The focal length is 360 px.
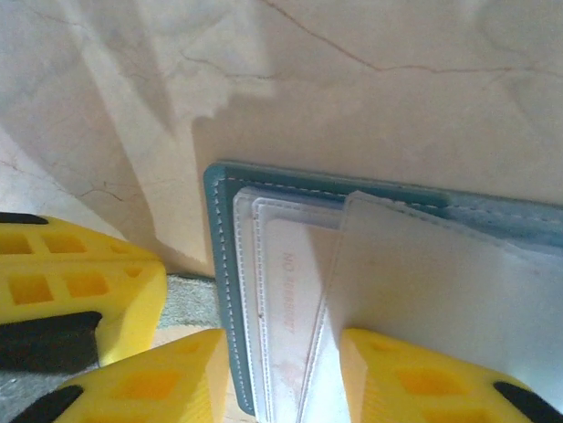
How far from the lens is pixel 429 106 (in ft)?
0.219

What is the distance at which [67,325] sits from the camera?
75 millimetres

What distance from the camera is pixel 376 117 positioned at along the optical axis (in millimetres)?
71

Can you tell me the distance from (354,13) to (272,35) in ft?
0.055

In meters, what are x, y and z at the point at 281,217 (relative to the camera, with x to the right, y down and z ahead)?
(0.000, 0.002, 0.087)

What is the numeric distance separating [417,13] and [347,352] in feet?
0.240

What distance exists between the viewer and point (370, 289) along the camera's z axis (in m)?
0.086

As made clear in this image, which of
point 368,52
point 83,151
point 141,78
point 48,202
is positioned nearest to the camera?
point 368,52

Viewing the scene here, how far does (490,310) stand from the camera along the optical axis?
0.076 meters

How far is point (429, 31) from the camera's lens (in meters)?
0.061

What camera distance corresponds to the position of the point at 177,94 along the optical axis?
0.288 feet

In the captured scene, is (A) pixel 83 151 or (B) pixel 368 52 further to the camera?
(A) pixel 83 151

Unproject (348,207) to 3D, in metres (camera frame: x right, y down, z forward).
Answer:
(0.015, -0.001, 0.079)

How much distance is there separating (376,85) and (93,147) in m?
0.086

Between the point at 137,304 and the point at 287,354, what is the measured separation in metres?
0.048

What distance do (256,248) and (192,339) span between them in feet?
0.090

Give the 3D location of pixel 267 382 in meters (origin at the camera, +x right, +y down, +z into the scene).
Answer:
(-0.005, 0.058, 0.121)

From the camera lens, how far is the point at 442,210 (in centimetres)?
7.3

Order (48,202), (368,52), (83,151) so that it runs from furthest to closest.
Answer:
(48,202)
(83,151)
(368,52)

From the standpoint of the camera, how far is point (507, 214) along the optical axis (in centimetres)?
6.9

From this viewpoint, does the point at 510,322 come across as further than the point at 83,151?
No

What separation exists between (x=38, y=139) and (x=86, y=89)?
3.4 centimetres
